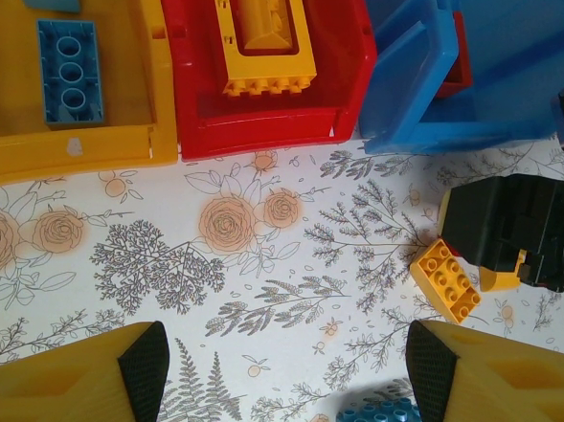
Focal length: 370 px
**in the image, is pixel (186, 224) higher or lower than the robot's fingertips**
Higher

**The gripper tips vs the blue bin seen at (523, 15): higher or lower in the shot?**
Lower

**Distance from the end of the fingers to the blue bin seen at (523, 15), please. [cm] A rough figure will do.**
34

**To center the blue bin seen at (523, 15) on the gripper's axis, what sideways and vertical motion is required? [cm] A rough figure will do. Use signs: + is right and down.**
19, -8

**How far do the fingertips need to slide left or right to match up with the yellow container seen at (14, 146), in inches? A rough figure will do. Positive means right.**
-6

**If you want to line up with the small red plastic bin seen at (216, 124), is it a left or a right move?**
left

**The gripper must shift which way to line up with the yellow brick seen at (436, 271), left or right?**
right

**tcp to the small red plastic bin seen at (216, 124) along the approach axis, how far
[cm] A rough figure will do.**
15

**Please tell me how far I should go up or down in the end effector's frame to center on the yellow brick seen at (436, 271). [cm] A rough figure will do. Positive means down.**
10

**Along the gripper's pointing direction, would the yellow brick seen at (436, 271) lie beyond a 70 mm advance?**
Yes

